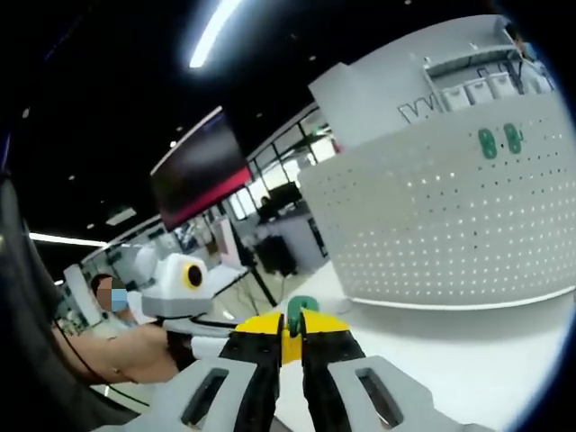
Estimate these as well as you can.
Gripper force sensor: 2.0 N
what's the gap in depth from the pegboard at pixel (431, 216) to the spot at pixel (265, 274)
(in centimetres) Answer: 282.5 cm
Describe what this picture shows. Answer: A gripper with yellow tips holds a small green object over a white surface, in front of a white perforated board in a room with a dark ceiling and a mounted screen.
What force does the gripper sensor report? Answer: 2.0 N
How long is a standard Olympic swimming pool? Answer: A standard Olympic swimming pool is 50 metres long.
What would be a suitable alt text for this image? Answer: Wrist-camera view of a yellow-tipped gripper near a white pegboard.
